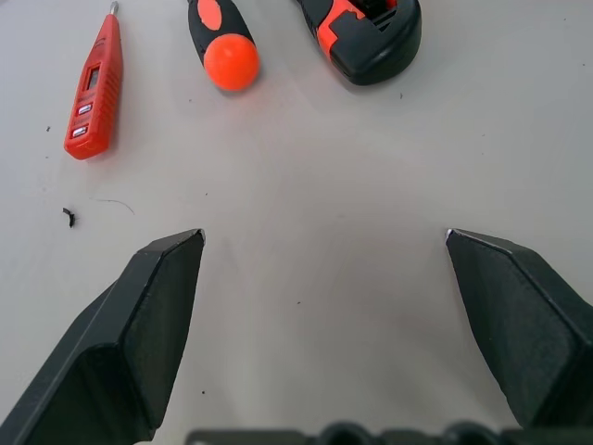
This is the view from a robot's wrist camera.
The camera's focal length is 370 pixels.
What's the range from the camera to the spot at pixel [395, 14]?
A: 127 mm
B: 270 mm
A
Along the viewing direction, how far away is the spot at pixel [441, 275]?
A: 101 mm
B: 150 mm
A
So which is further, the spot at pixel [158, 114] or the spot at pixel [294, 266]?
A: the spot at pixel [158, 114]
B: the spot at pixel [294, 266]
A
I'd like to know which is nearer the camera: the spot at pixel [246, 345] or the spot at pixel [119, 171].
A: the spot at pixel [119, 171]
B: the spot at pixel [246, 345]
B
